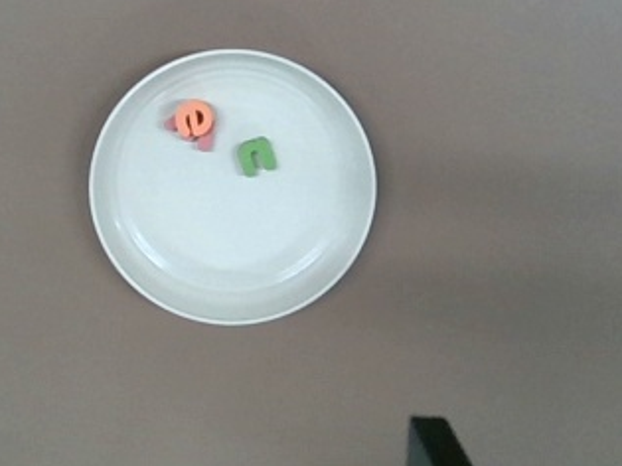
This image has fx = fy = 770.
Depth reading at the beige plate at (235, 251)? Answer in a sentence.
Seen from the camera, the beige plate at (235, 251) lies at a depth of 56.3 cm.

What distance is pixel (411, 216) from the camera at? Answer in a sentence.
From the lens, pixel (411, 216) is about 56.9 cm away.

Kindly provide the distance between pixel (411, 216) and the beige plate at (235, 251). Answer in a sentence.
As the crow flies, pixel (411, 216) to the beige plate at (235, 251) is 13.1 cm.

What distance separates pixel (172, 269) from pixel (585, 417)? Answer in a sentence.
Taking depth into account, pixel (172, 269) and pixel (585, 417) are 34.6 cm apart.

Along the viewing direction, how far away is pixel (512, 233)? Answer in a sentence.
Seen from the camera, pixel (512, 233) lies at a depth of 58.1 cm.

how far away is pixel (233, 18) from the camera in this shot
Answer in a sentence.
Along the camera's viewing axis, pixel (233, 18) is 51.0 cm out.

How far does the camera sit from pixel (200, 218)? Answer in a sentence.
In this image, the depth of pixel (200, 218) is roughly 55.1 cm.

